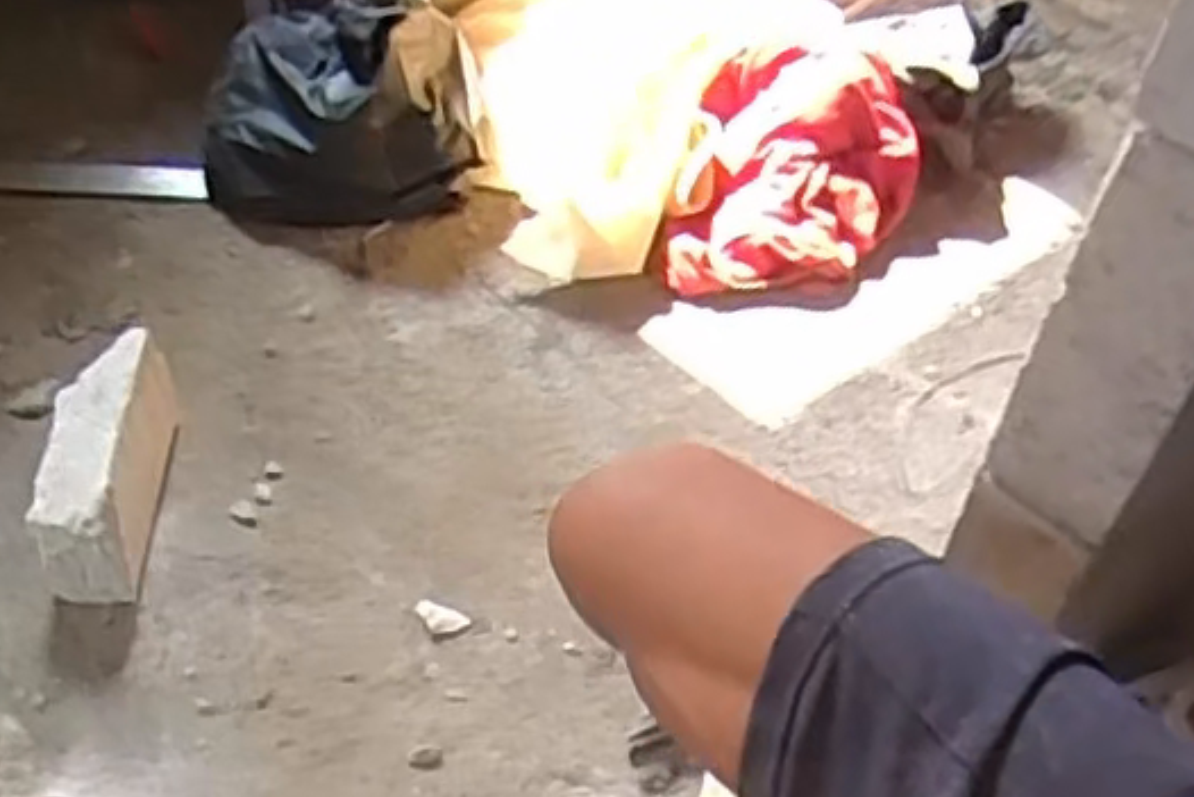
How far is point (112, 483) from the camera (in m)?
0.864
